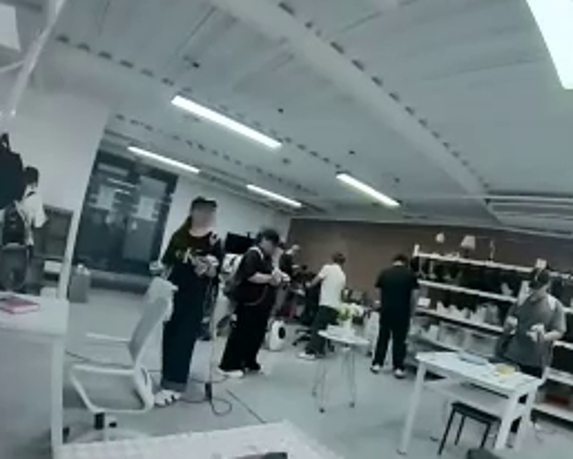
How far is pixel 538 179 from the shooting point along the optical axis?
10.125 feet

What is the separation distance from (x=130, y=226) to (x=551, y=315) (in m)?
5.828

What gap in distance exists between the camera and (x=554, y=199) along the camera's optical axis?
3.055 meters

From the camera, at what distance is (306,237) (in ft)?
18.625

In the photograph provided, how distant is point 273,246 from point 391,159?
6.172ft

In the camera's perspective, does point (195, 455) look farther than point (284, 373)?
No

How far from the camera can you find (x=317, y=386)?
3.166 metres

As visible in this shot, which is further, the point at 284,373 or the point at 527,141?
the point at 284,373

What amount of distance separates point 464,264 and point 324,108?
2.766 m

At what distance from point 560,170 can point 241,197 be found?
4.492 metres

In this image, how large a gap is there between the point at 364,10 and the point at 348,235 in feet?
12.094

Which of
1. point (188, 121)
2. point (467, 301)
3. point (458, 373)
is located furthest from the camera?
point (188, 121)

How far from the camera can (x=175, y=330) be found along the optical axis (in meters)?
2.583

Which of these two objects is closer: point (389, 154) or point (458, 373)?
point (458, 373)

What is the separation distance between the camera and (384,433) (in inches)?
89.20

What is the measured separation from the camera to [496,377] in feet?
5.501

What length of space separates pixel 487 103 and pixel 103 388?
10.297 ft

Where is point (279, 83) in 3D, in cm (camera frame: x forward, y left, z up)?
(314.6, 9.8, 135.9)

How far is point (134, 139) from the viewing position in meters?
5.201

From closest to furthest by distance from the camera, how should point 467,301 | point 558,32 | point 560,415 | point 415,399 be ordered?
point 558,32 → point 415,399 → point 560,415 → point 467,301

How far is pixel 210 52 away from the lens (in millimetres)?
2945

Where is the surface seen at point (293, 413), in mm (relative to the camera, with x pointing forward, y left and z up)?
(2510, 1, -1484)

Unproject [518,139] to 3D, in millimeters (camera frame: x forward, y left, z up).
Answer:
(2615, -2062, 920)
